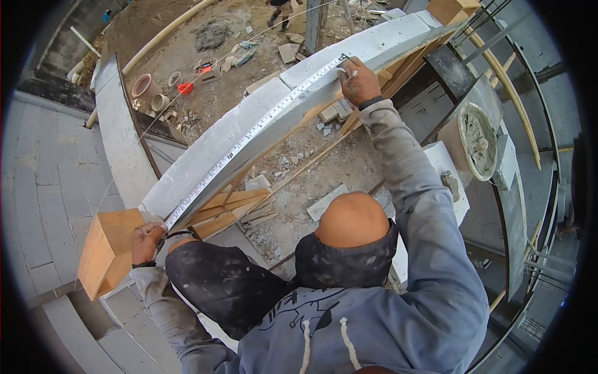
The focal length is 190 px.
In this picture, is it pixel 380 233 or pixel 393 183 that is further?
pixel 393 183

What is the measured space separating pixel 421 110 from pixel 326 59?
180.6cm

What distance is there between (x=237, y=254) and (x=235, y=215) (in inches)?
70.42

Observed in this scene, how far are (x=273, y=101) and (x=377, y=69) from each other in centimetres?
36.8

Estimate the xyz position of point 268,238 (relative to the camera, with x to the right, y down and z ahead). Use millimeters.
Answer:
(-355, 797, 2635)

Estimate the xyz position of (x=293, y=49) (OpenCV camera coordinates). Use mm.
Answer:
(-8, -2220, 2668)

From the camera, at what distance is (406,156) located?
29.0 cm

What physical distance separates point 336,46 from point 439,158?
488mm

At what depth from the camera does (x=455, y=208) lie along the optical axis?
504 millimetres

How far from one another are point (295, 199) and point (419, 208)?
2.393 metres

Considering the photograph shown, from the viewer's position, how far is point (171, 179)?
0.401 metres

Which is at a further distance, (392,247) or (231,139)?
(231,139)

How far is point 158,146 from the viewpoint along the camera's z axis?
1776mm

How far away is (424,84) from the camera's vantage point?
131.4 centimetres

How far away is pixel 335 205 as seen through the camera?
0.267 m

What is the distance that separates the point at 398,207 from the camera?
318 millimetres

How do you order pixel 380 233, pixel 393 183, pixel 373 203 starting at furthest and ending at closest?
1. pixel 393 183
2. pixel 373 203
3. pixel 380 233

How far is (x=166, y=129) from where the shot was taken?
7.222 feet

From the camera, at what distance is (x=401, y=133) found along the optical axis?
296 mm

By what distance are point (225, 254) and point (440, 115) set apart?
1975 mm

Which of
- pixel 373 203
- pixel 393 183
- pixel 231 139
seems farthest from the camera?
pixel 231 139

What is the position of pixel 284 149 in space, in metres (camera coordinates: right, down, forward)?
(-0.135, -0.470, 2.692)

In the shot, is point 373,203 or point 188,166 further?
point 188,166
